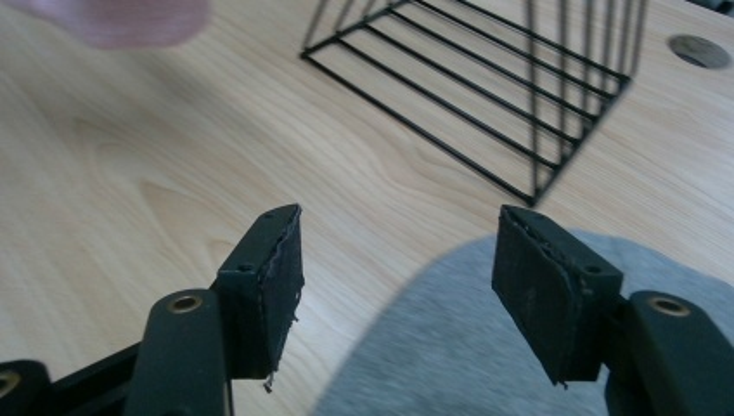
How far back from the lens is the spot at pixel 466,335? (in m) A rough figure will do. 0.16m
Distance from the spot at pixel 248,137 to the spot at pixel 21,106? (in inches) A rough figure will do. 6in
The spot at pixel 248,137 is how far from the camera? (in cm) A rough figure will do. 23cm
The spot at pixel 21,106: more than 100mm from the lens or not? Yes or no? yes
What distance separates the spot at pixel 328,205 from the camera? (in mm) 203mm
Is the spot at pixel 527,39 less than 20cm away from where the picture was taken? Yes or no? no
